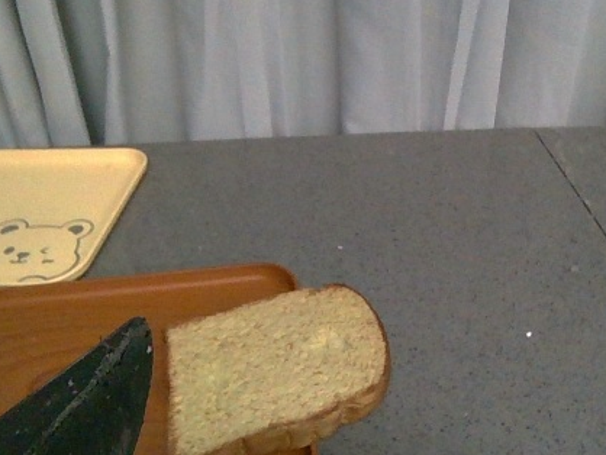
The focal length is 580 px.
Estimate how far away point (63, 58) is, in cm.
62.6
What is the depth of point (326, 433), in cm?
33.5
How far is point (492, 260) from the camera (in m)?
0.495
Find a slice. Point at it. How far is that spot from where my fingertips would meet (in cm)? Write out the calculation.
Where the fingertips would meet: at (389, 336), depth ≈ 10.0 cm
Slice: at (280, 370), depth ≈ 36.1 cm
Forward = object depth − fingertip depth = 36.1 − 10.0 = 26.1 cm
Right of the fingertips ≈ -4.8 cm
Down from the fingertips ≈ 8.0 cm
Straight-line distance = √(forward² + right² + down²) = √(26.1² + (-4.8)² + 8.0²) = 27.7 cm
